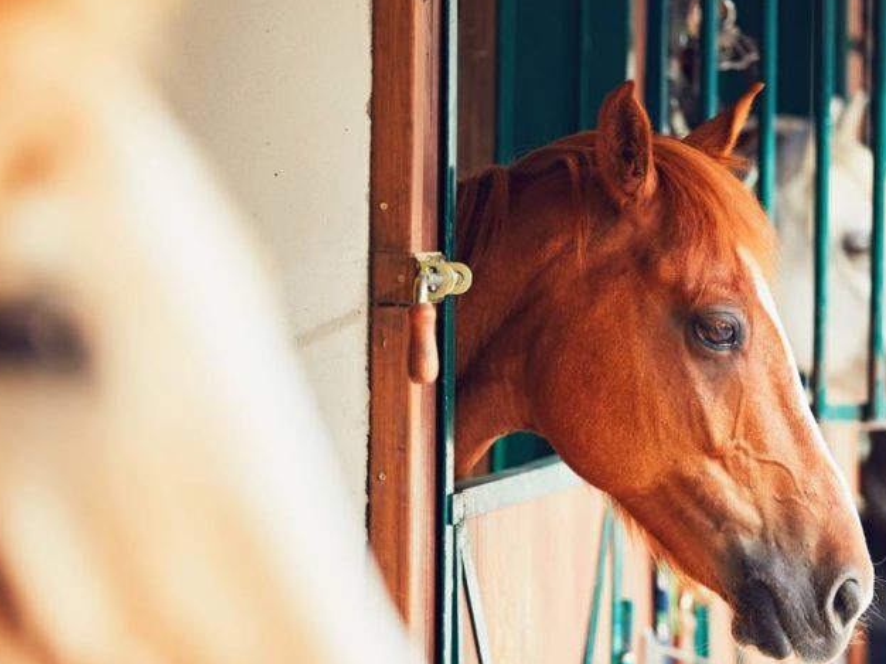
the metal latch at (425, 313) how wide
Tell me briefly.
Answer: The span of the metal latch at (425, 313) from edge to edge is 0.06m.
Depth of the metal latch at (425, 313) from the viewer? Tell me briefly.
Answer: The metal latch at (425, 313) sits 2.21m from the camera.
